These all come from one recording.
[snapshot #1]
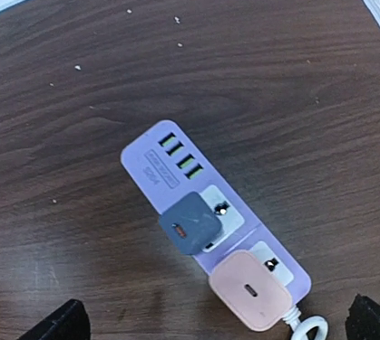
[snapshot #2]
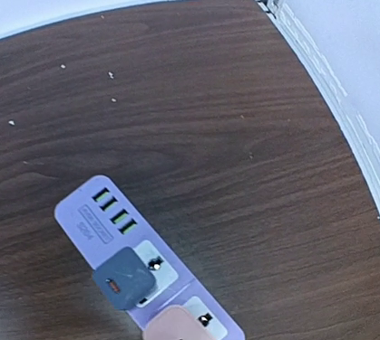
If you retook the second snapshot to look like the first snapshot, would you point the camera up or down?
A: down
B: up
A
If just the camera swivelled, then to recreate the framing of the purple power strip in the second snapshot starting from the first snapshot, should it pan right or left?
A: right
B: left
A
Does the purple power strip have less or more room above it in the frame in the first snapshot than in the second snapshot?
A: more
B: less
B
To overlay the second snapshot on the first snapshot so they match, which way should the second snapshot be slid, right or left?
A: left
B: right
B
